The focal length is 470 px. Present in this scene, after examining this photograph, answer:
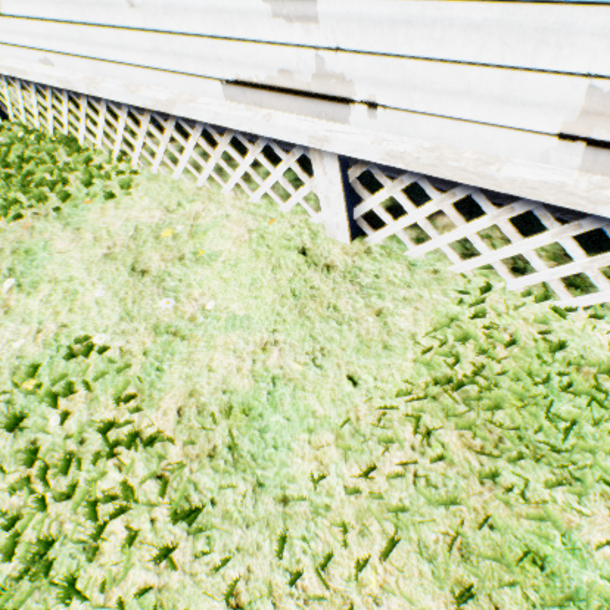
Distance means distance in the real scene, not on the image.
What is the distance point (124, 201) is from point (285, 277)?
6.29 ft

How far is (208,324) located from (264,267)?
56cm

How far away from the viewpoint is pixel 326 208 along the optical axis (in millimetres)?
3082

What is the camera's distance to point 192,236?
3618mm

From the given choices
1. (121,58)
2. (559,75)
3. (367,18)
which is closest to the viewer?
(559,75)

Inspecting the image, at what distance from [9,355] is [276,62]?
2539mm

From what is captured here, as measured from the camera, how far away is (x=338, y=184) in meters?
2.84

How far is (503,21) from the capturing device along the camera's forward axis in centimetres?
168

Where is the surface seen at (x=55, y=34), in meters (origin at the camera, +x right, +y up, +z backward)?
(-1.92, 2.07, -3.48)

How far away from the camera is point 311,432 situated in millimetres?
2411

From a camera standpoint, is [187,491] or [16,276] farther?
[16,276]

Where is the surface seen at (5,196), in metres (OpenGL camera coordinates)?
(-2.88, 1.04, -4.41)

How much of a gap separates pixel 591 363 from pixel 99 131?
4.40 metres

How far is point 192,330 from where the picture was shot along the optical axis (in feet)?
9.86

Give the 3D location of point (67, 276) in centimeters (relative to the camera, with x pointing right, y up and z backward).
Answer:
(-183, 22, -356)

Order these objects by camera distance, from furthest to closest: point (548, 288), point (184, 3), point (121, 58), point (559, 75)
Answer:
point (121, 58) > point (548, 288) > point (184, 3) > point (559, 75)

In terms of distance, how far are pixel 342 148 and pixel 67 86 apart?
2.67m

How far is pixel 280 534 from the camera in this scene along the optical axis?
215cm

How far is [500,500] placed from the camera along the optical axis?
6.78 feet

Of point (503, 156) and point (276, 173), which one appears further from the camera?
point (276, 173)

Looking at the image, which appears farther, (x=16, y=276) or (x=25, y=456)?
(x=16, y=276)

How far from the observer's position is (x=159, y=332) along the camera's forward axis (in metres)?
3.04

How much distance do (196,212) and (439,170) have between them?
87.2 inches
